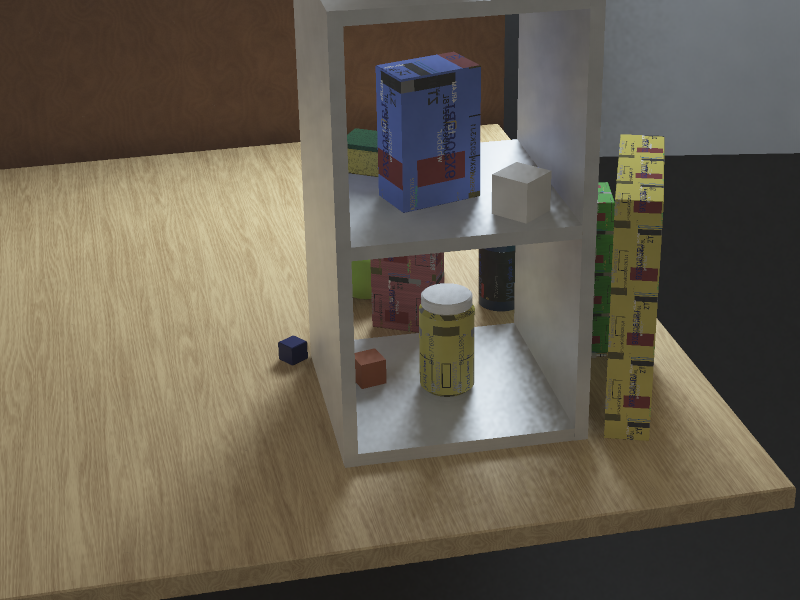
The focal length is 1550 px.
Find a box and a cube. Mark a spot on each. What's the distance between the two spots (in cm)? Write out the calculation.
Box: pixel (634, 286), depth ~ 177.5 cm
Cube: pixel (370, 368), depth ~ 194.7 cm
Gap across the image ~ 32.3 cm
Depth gap = 194.7 - 177.5 = 17.2 cm
Straight-line distance = sqrt(gap across the image**2 + depth gap**2) = sqrt(32.3**2 + 17.2**2) = 36.6 cm
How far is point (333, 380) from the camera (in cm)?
184.5
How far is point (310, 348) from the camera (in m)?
2.091
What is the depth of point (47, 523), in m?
1.728
